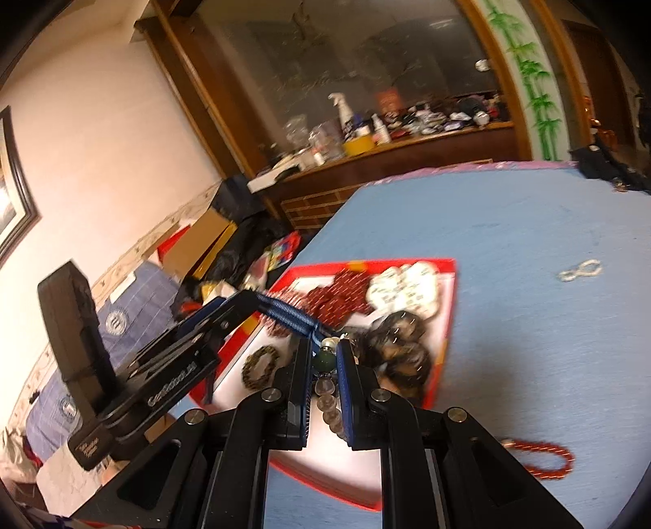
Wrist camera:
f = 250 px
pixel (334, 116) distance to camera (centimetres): 93
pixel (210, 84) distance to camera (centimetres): 94
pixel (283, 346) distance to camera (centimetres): 31
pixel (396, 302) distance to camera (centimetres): 24
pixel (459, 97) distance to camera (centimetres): 58
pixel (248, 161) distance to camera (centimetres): 119
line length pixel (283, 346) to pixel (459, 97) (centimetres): 93
